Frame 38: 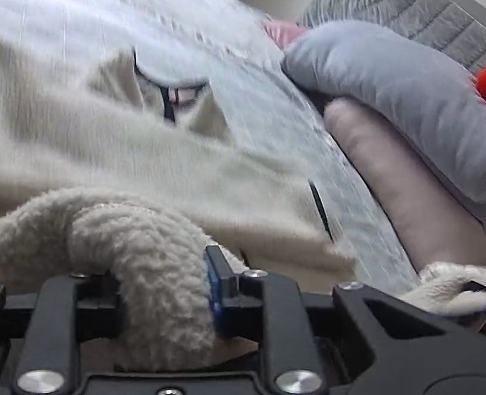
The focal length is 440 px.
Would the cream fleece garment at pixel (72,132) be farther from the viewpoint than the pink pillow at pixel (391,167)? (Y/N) N
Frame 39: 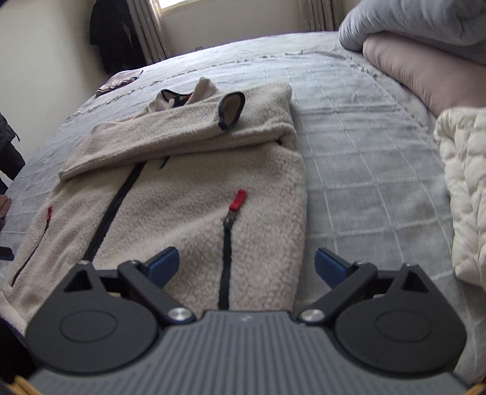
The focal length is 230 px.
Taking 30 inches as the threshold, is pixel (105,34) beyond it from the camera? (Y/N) Y
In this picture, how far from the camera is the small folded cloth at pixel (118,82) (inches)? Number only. 42.8
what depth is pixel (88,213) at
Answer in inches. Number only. 11.7
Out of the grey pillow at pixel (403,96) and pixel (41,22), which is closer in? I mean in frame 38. pixel (41,22)
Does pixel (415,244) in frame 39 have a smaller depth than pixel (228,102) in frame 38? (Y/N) Y
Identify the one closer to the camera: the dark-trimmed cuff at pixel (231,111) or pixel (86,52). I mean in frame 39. dark-trimmed cuff at pixel (231,111)
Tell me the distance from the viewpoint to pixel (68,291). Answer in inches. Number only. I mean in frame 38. 3.6
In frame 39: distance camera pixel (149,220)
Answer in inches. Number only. 10.5
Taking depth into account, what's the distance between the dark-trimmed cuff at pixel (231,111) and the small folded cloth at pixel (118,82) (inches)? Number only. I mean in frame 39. 46.8
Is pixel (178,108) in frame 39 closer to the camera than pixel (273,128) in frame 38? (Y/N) Y
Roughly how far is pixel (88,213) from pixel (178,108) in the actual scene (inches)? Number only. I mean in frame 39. 10.6
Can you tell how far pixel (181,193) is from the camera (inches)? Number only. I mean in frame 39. 11.3
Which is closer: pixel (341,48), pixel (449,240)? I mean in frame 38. pixel (449,240)
